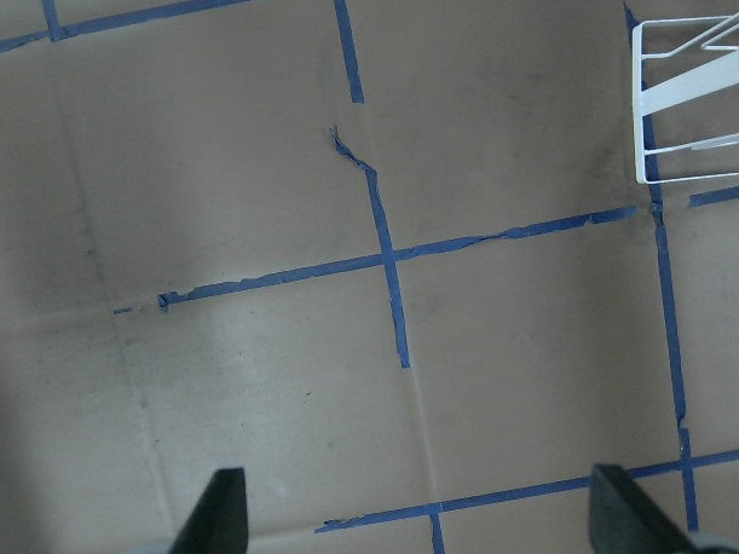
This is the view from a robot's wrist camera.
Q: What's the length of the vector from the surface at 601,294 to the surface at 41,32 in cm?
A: 53 cm
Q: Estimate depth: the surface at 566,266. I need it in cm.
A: 49 cm
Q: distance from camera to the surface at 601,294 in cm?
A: 49 cm
